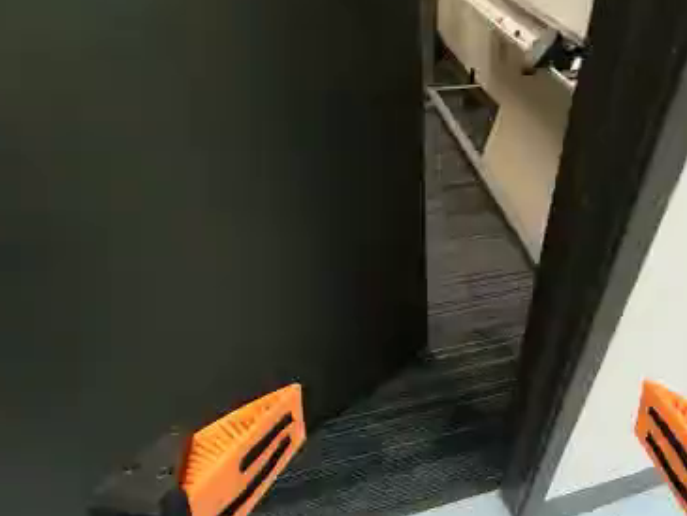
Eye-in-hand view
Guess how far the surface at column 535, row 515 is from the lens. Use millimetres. around 785 mm
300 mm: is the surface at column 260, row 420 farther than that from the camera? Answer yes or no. no
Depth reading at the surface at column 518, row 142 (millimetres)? around 1550 mm
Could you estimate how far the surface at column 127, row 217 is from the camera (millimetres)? around 638 mm
